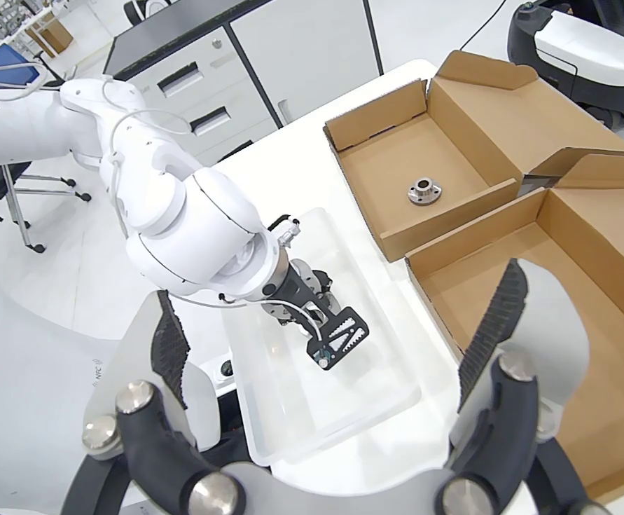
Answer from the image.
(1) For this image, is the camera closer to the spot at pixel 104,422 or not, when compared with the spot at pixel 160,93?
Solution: yes
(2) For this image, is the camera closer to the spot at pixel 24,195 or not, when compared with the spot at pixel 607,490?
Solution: no
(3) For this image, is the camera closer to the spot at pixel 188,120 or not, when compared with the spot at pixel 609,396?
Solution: no
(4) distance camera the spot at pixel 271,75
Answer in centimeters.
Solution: 101.2 cm
